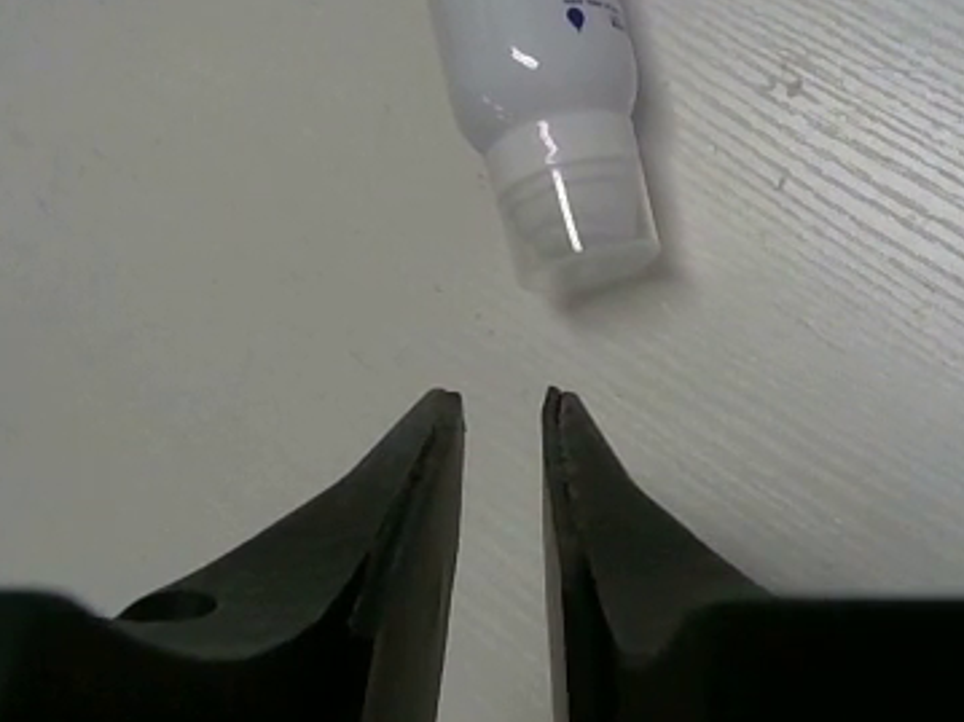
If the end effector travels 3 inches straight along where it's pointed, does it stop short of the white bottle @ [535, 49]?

Yes.

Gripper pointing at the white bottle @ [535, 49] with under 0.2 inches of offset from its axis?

No.

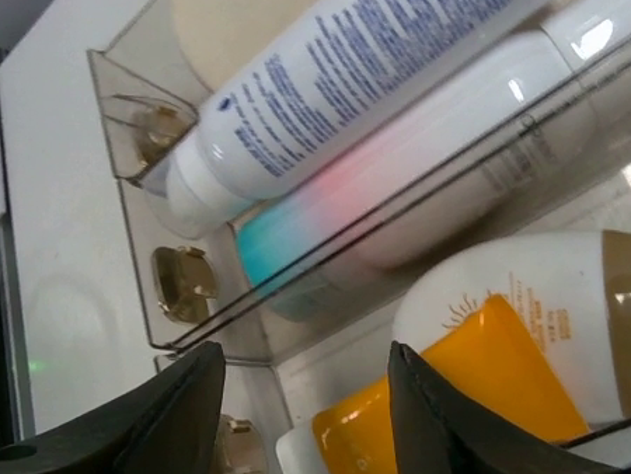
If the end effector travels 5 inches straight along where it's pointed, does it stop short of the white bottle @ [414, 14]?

No.

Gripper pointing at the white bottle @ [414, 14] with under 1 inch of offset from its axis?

No.

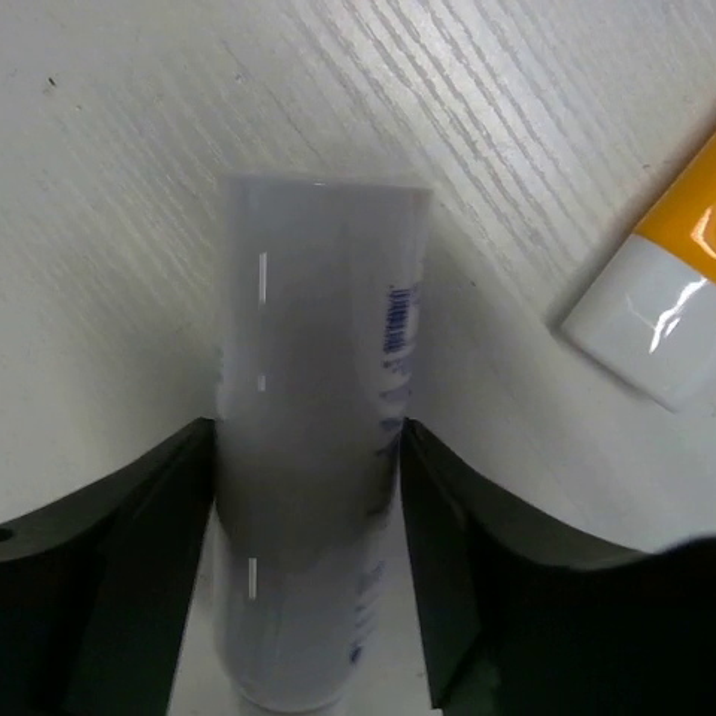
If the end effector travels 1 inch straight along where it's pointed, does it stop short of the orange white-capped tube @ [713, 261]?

No.

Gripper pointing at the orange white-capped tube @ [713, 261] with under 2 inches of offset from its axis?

No.

